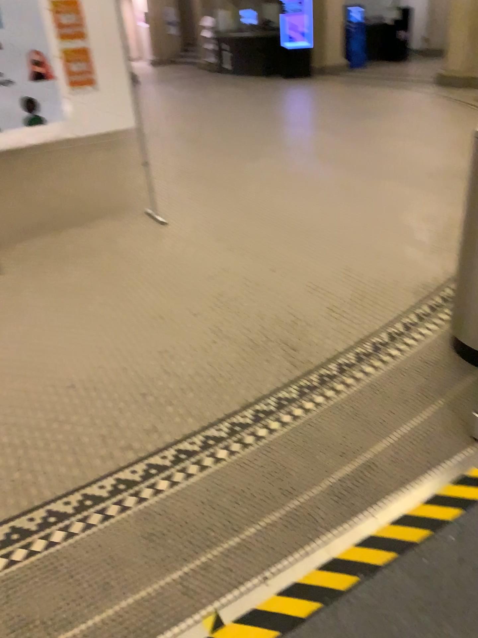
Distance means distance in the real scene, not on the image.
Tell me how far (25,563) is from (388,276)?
2335mm

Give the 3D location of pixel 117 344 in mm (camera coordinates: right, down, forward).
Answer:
(-620, 163, 2703)

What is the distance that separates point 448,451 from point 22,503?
59.5 inches

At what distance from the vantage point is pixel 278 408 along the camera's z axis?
217 centimetres

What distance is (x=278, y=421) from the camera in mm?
2109

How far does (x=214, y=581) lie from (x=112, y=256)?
258 cm

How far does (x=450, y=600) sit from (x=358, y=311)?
157 centimetres

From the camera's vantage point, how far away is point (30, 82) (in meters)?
3.65

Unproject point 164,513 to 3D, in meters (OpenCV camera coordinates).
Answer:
(-0.25, 0.67, 1.76)

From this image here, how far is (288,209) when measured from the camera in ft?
13.9

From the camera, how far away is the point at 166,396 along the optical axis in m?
2.30

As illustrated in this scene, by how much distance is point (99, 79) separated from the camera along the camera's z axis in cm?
389

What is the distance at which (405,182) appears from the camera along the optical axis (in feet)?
15.0

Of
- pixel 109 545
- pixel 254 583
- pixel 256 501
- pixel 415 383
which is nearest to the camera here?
pixel 254 583

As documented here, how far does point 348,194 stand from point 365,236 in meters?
0.93

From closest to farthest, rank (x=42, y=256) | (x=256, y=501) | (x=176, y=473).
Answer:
(x=256, y=501) → (x=176, y=473) → (x=42, y=256)

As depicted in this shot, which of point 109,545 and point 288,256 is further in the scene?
point 288,256

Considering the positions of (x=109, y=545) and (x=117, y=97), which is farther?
(x=117, y=97)

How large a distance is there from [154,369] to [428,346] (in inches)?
50.6

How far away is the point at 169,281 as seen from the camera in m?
3.27

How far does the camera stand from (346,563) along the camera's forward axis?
1.55 m

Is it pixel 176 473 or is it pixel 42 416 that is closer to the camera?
pixel 176 473

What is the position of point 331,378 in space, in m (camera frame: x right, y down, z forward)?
(0.41, 0.29, 2.32)
